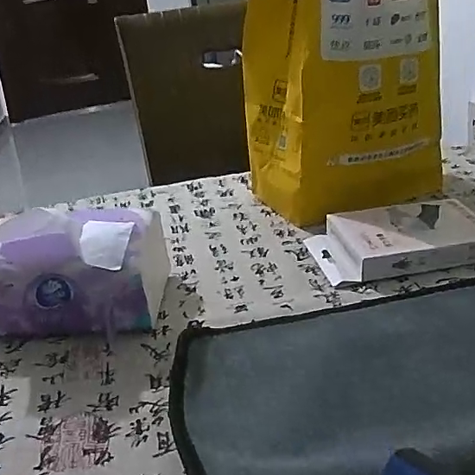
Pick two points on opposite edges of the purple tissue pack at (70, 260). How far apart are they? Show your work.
Real size ≈ 9.2 cm
Edge pixels: (69, 211), (72, 334)
Apparent size = √((72 − 69)² + (334 − 211)²) = 123 px
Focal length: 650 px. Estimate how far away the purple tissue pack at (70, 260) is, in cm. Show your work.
Distance = focal length × real size / apparent size = 650 × 9.2 / 123 = 48.6 cm
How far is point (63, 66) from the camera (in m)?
4.46
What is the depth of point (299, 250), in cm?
56.5
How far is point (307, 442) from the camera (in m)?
0.32
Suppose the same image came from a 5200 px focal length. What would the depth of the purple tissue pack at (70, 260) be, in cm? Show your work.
Distance = focal length × real size / apparent size = 5200 × 9.2 / 123 = 388.9 cm
